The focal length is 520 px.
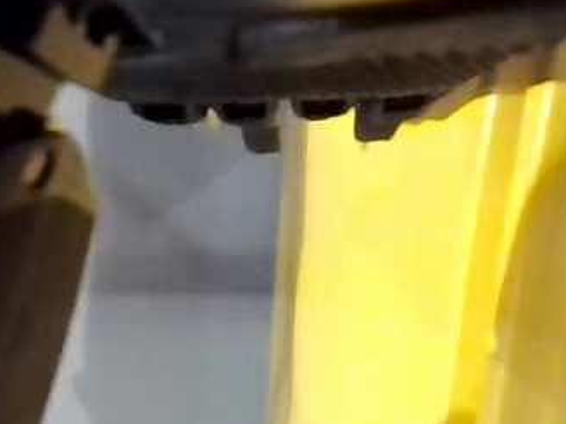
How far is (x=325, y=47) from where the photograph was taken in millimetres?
59

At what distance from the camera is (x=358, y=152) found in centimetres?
19.4

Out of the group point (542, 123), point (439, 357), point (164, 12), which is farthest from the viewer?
point (439, 357)

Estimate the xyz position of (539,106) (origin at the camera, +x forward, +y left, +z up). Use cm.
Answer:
(9.4, -4.3, 1.8)

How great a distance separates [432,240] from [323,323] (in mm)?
105

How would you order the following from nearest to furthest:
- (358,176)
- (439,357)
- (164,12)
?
(164,12)
(439,357)
(358,176)

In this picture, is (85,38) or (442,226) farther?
(442,226)

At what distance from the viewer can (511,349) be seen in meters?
0.112

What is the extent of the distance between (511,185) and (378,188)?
0.256 ft

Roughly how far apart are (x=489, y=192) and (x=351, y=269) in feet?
0.341

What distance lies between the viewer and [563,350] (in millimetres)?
107

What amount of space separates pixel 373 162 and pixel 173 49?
0.129 metres

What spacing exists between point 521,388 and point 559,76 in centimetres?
6.2

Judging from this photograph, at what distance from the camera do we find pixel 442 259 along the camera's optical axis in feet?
0.427

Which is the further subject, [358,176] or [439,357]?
[358,176]

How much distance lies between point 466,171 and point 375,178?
72 mm

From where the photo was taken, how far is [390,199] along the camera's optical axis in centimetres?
16.7

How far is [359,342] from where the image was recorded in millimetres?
188

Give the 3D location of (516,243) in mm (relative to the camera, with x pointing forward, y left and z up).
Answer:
(99, -42, -6)

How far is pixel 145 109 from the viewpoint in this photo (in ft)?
0.264

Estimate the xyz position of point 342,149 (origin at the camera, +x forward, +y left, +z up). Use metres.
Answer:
(0.212, -0.024, 0.025)

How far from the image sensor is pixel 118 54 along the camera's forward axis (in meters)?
0.059

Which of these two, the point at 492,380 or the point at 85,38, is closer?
the point at 85,38
